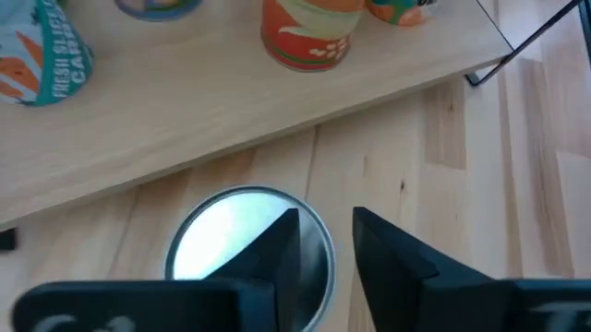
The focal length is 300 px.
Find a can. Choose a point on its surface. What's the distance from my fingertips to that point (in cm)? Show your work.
Where the fingertips would meet: at (326, 221), depth ~ 11.0 cm
Can: at (308, 26), depth ~ 17.4 cm
Ahead = object depth - fingertip depth = 17.4 - 11.0 = 6.4 cm
Right of the fingertips ~ -0.4 cm
Down from the fingertips ~ -10.2 cm
Total distance = sqrt(ahead**2 + right**2 + down**2) = sqrt(6.4**2 + (-0.4)**2 + (-10.2)**2) = 12.0 cm
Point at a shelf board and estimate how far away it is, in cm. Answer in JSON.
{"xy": [187, 96], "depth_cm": 19.7}
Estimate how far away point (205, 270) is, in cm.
20.3
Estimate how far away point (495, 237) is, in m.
0.235
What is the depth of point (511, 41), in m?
0.310
